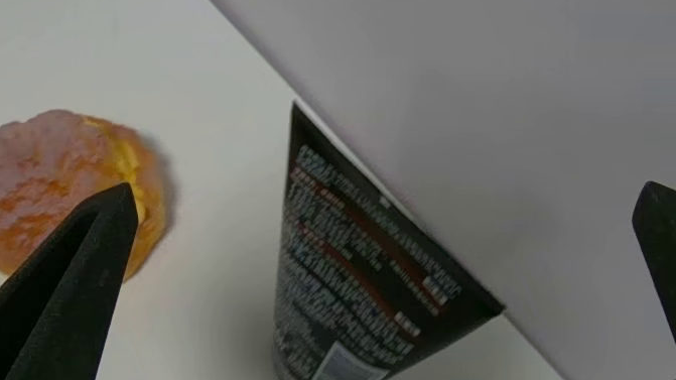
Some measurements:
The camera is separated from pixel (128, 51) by 37 centimeters.
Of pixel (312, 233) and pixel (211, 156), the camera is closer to pixel (312, 233).
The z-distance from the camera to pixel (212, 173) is 33 centimeters.
